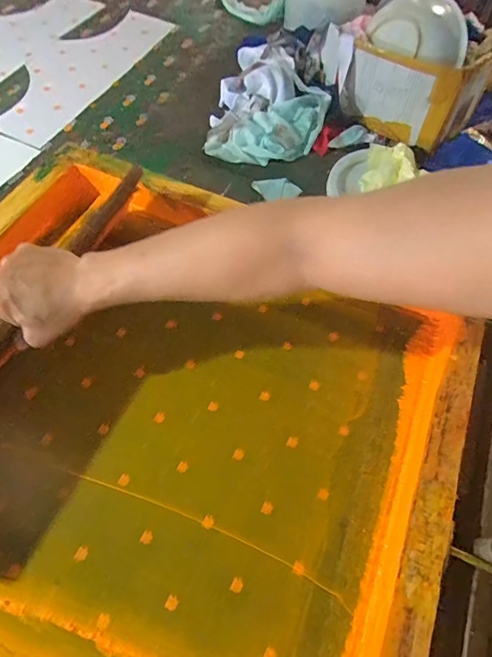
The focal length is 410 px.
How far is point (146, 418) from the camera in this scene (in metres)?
0.477

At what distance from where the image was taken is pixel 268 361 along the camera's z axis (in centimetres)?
51.8

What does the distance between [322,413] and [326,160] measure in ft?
1.497

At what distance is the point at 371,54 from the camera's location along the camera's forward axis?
63.1cm

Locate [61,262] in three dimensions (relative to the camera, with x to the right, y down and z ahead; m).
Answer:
(-0.193, -0.068, 0.427)

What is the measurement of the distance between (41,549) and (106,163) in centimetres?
51.7

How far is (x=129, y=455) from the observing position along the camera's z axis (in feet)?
1.490

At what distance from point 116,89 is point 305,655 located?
35.15 inches

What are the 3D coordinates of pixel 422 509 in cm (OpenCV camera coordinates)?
(17.4, 17.8, 40.2)

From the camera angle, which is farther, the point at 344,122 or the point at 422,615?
the point at 344,122

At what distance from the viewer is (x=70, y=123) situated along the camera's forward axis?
725 millimetres

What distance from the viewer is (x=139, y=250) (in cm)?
38.0

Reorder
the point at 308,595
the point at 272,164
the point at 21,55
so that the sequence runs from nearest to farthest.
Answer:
the point at 308,595
the point at 272,164
the point at 21,55

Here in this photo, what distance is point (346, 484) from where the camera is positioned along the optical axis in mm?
456

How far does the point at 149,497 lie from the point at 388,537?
0.835 feet

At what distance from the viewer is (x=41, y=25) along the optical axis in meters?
0.880

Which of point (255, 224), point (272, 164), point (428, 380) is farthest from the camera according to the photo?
point (272, 164)

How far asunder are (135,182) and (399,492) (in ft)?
1.598

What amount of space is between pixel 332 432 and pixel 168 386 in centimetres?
20.5

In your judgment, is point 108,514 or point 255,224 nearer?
point 255,224

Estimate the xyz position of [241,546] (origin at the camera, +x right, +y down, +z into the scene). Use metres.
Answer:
(-0.004, 0.223, 0.418)

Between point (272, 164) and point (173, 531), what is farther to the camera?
point (272, 164)

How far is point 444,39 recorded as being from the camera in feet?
1.970
